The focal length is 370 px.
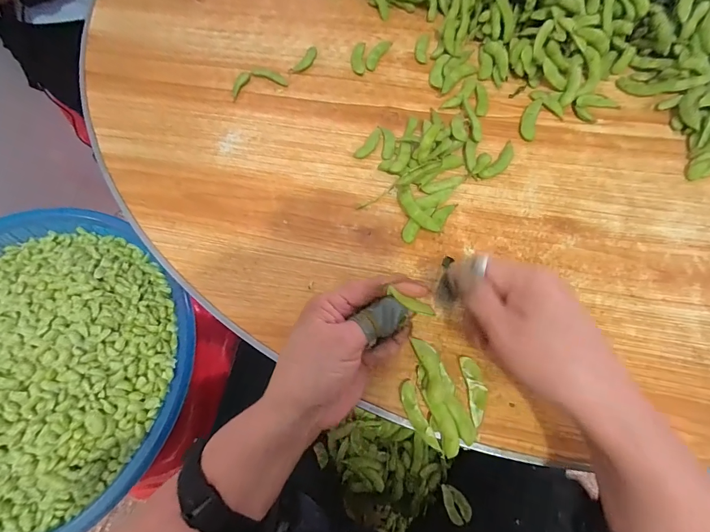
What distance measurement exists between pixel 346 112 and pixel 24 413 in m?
0.46

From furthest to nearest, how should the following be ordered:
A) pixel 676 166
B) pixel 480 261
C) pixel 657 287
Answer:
pixel 676 166, pixel 657 287, pixel 480 261

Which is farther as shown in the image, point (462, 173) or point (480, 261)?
point (462, 173)

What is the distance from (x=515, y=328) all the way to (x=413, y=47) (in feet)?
1.23

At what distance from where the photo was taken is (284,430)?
0.24 metres

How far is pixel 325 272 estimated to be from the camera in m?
0.34

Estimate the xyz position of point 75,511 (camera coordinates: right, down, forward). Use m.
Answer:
(-0.298, 0.262, 0.396)

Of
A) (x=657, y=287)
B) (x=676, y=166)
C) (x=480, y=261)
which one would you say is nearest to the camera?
(x=480, y=261)

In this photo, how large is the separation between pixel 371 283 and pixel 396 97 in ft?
0.82

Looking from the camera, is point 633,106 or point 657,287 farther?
point 633,106

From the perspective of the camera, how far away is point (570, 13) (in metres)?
0.41

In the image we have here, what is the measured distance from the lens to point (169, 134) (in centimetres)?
39.7

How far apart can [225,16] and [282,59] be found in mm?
109

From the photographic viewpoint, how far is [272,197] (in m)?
0.37

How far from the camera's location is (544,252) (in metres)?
0.35

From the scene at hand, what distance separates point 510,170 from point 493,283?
178mm

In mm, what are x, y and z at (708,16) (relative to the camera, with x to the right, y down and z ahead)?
(367, -259, 386)

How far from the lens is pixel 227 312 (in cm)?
32.5

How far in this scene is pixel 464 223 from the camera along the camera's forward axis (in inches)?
14.17

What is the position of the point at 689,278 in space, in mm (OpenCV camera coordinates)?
(302, 11, 335)

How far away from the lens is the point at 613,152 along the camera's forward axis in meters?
0.39

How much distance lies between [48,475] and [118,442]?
0.07 meters

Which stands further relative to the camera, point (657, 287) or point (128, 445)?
point (128, 445)
